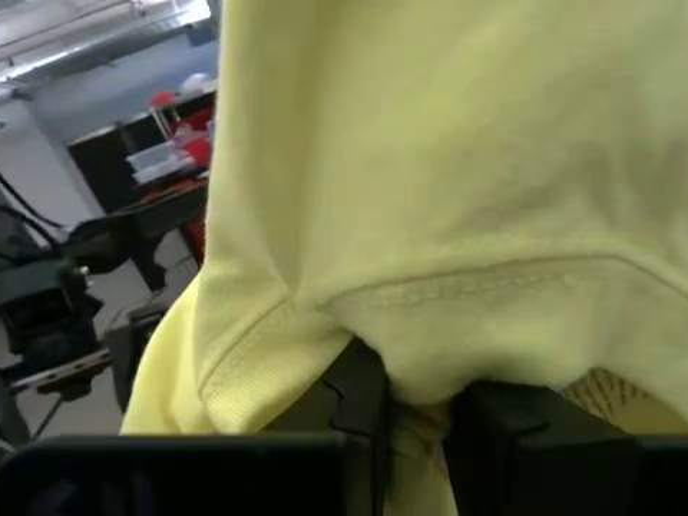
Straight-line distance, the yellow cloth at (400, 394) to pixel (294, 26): 2.8 inches.
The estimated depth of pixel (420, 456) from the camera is 3.3 inches.
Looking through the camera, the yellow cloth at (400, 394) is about 3.1 inches away.
